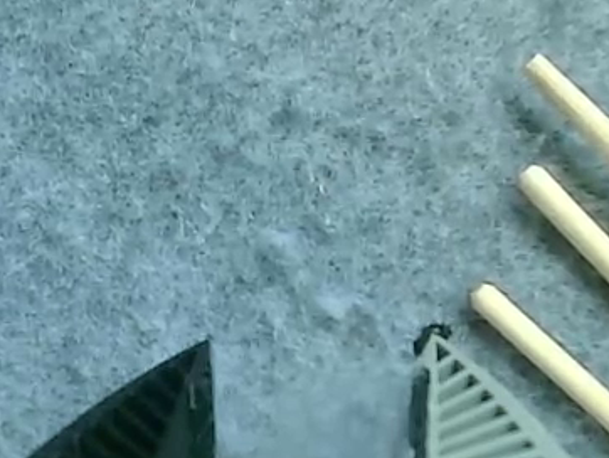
### Looking at this photo, what's the depth of point x=312, y=204? (in millimetres)
152

### Depth to point x=115, y=337, please. (in millimetres)
150

### Give the depth of point x=441, y=133 relative to the camera. (in millimetres)
154

### From where this photo was taken, how far away is point x=127, y=256? (in millimetres)
152

### Estimate depth: point x=330, y=261. (in millimetres)
151

### Can you tell how far point x=370, y=391 is from the camera? (in millimetres)
149

### How far is point x=115, y=337 from point x=330, y=261? (in millimetres)
46

### Say the depth of point x=111, y=149. (in millimetres)
154

